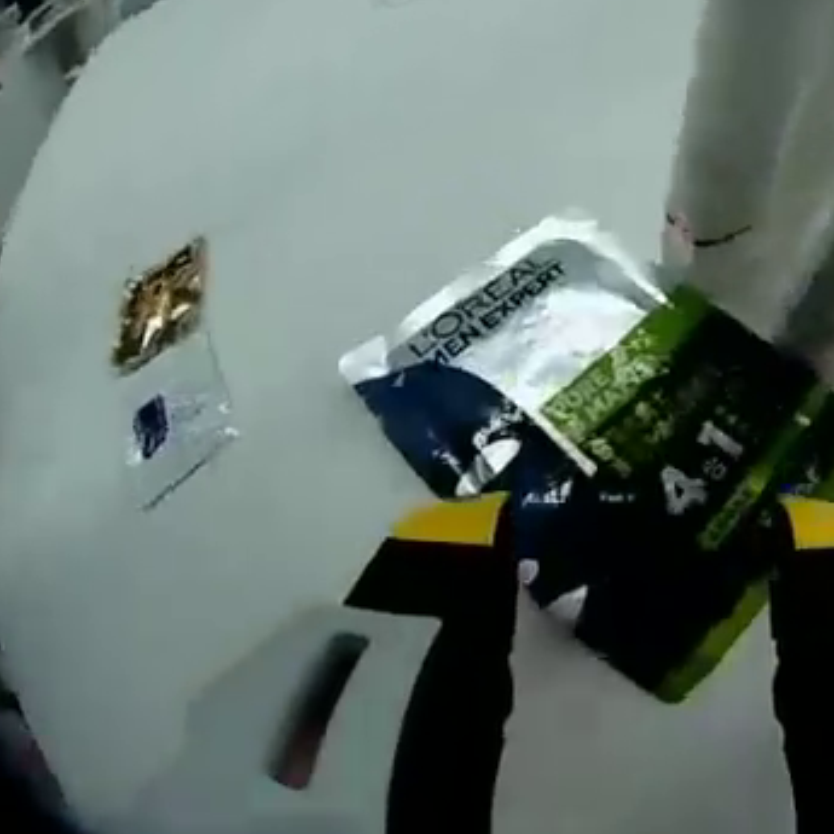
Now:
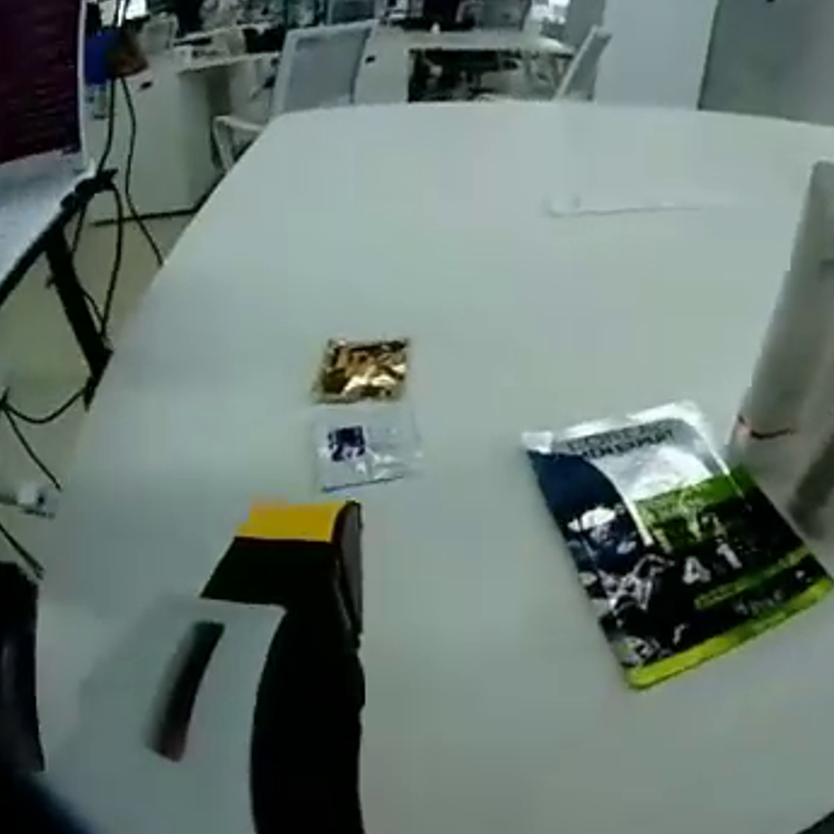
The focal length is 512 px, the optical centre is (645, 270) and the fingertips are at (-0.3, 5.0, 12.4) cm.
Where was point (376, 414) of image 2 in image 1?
[176, 365]
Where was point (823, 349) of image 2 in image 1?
[792, 91]
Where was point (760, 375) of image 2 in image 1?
[690, 150]
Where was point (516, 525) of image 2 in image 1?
[374, 500]
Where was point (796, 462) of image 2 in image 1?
[775, 273]
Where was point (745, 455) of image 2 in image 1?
[691, 271]
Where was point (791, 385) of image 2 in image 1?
[739, 158]
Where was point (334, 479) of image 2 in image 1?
[152, 488]
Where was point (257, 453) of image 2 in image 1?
[70, 478]
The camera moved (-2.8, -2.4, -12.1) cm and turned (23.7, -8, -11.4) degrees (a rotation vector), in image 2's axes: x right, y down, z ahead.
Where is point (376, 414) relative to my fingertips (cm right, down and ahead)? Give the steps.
Same point in image 1: (176, 365)
Lens distortion: too large to triangulate
Depth by eye ≈ 27.6 cm
Right of the camera ≈ -16.6 cm
Down from the camera ≈ 8.9 cm
From the fingertips = (right, down, depth) - fingertips = (-16.6, 8.9, 27.6) - (-0.3, 5.0, 12.4) = (-16.3, 3.9, 15.2) cm
Would the fingertips close on that exact spot? no
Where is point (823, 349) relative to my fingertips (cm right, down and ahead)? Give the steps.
Same point in image 1: (792, 91)
Lens distortion: large, but it mostly cancels out here
Without the rotation = (792, 91) rotated by (-23.7, 8, 11.4) degrees = (877, 345)
Parallax in x = 877 - 823 = 54 px
Pixels from centre = 877 - 645 = 232 px
Depth = (focal length * move right - pixels from centre * move ahead) / parallax = (512 * (-2.8) - 232 * (-12.1)) / 54 = (-1433.6 - (-2807.2)) / 54 = 1373.6 / 54 = 25.4 cm
Right of the camera ≈ 9.2 cm
Down from the camera ≈ 4.2 cm
From the fingertips = (right, down, depth) - fingertips = (9.2, 4.2, 25.4) - (-0.3, 5.0, 12.4) = (9.5, -0.8, 13.0) cm
Would the fingertips close on that exact spot? no
